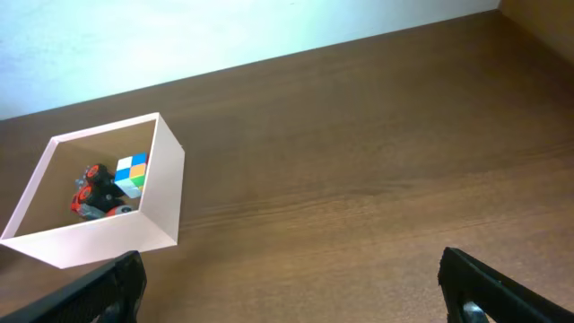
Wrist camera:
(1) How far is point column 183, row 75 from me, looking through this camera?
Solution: Roughly 71.2 cm.
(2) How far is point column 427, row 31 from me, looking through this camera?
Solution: Roughly 67.2 cm.
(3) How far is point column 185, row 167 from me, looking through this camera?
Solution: Roughly 52.6 cm.
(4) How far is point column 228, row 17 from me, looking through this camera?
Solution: Roughly 62.2 cm.
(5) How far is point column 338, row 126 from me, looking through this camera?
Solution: Roughly 52.8 cm.
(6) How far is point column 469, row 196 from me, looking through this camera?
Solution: Roughly 40.3 cm.
